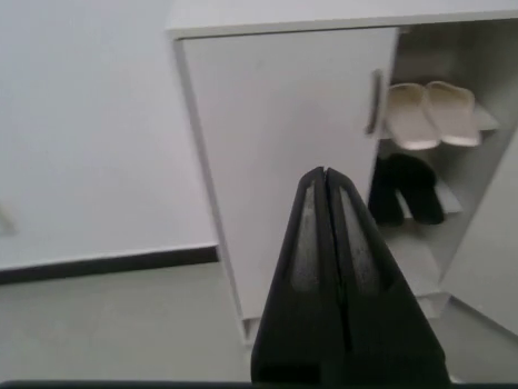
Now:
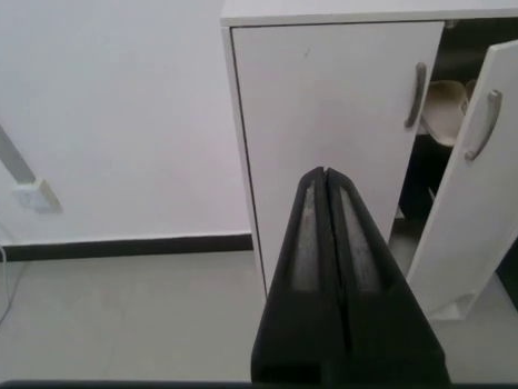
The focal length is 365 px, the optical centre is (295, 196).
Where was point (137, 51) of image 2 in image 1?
[89, 63]
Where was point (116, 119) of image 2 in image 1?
[71, 134]
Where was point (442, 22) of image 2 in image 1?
[395, 28]
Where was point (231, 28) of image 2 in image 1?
[180, 39]
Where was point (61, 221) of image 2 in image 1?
[19, 244]
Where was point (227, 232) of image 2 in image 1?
[197, 245]
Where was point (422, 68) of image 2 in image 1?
[380, 75]
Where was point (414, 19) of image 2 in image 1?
[367, 25]
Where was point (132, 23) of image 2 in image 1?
[82, 34]
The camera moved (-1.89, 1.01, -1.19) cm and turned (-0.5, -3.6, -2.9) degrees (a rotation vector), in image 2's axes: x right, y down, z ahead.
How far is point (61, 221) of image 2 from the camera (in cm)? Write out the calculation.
Same point in image 1: (19, 244)
Lens distortion: small
Corrected for the turn = (19, 244) rotated by (0.5, 3.6, 2.9) degrees = (52, 226)
Shift in x = 52 - 61 = -9 px, too small to triangulate
Depth ≈ 94.3 cm
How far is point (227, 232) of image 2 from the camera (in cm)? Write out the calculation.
Same point in image 1: (197, 245)
Lens distortion: small
Corrected for the turn = (197, 245) rotated by (0.5, 3.6, 2.9) degrees = (219, 237)
Shift in x = 219 - 227 = -8 px, too small to triangulate
Depth ≈ 100.7 cm
